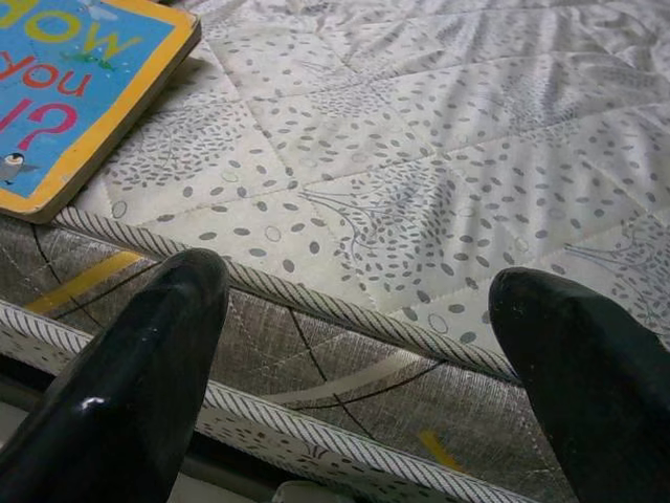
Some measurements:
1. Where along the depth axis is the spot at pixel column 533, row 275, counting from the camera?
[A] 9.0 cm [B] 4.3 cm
A
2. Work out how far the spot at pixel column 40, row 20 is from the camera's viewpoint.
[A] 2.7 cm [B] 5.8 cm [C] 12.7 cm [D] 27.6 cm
D
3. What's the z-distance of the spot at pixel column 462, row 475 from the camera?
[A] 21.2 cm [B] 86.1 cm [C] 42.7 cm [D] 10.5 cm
A
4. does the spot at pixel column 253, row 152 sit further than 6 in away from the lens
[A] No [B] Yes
B
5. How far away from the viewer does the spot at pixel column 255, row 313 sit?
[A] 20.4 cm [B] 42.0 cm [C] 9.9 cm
A
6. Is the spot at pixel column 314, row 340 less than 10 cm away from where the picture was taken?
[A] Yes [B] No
B
